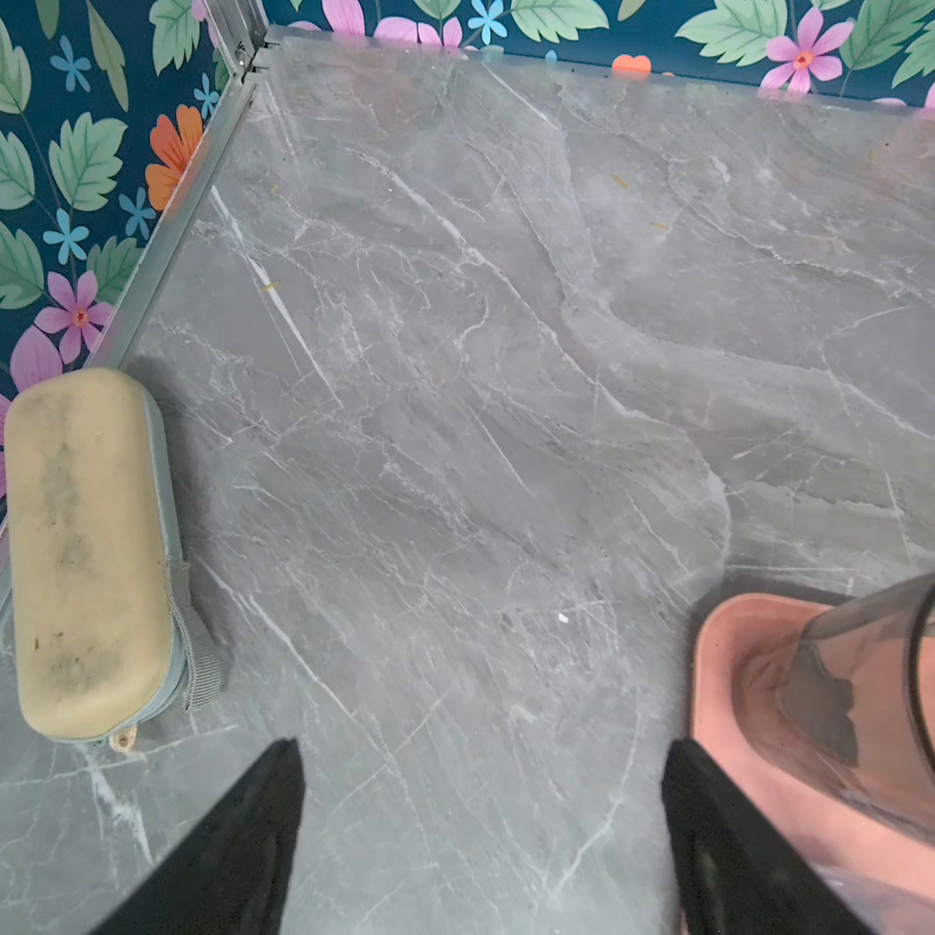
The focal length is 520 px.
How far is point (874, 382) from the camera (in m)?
0.33
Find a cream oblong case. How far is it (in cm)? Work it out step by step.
Location: (114, 650)
Endpoints: (47, 380), (129, 726)
Size in pixels = √((129 - 47)² + (726 - 380)²) = 356 px
Physical size ≈ 17.4 cm
Distance = focal length · physical size / size in pixels = 520 · 17.4 / 356 = 25.4 cm
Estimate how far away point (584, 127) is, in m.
0.40
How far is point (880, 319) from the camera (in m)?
0.34
